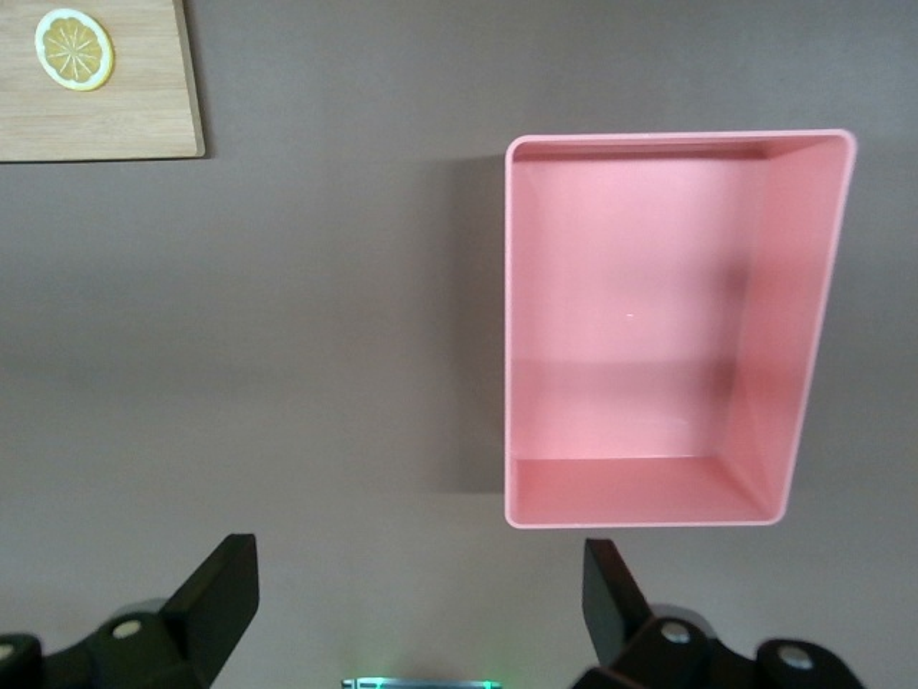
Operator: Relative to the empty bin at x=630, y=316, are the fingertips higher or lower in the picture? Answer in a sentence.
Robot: In the picture, the fingertips appear lower than the empty bin at x=630, y=316.
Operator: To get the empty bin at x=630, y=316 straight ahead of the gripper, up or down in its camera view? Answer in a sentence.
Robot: Nudge it up.
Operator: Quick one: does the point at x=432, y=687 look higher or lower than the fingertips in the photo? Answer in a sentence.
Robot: In the photo, the point at x=432, y=687 appears lower than the fingertips.
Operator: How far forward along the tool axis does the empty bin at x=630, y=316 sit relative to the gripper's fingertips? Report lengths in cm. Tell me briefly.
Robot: Something like 36.1 centimeters.
